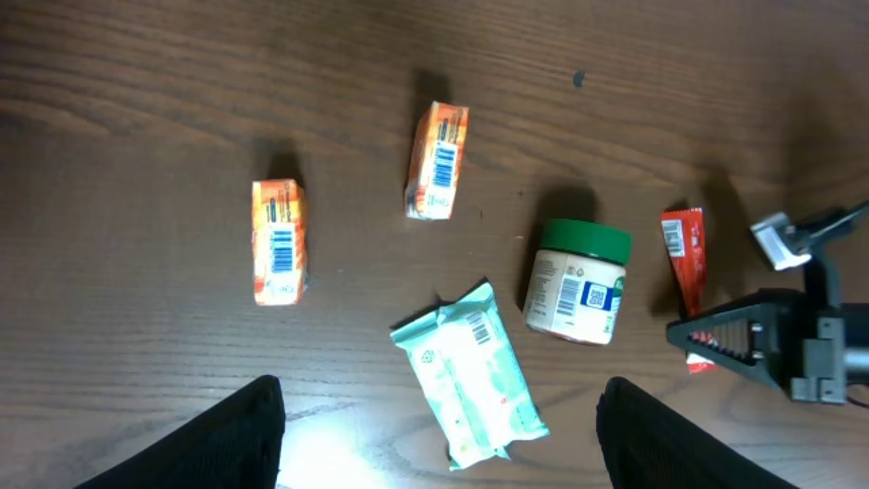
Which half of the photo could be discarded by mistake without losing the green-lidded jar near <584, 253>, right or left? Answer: left
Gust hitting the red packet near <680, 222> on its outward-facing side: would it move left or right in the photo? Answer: left
